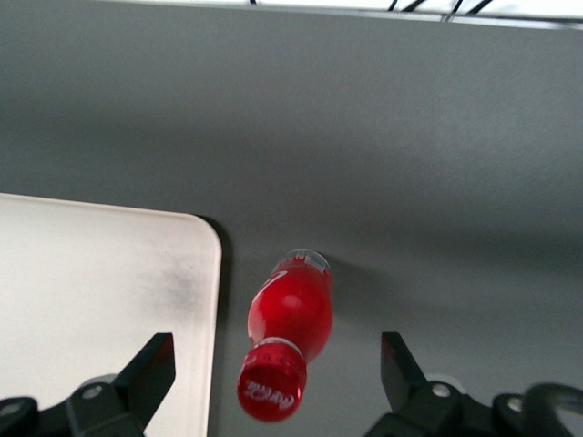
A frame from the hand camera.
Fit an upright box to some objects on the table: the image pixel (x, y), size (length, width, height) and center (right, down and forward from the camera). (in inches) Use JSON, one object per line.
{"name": "red plastic bottle", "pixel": [290, 318], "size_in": [1.8, 1.5, 7.3], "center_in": [0.1, 2.1, 9.0]}

